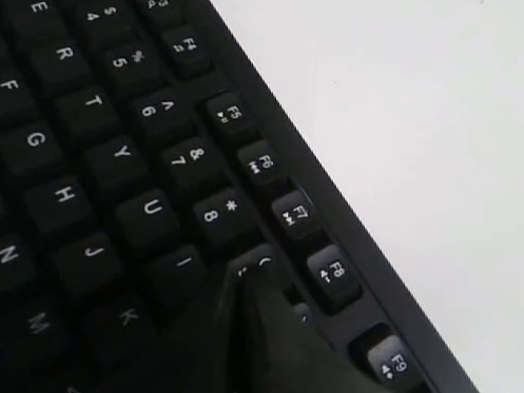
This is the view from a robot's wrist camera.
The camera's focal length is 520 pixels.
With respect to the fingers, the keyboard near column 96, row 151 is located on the left.
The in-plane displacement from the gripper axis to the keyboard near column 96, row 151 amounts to 3.9cm to the left and 3.2cm up.
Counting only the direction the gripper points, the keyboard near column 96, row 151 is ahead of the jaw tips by 4.0cm.
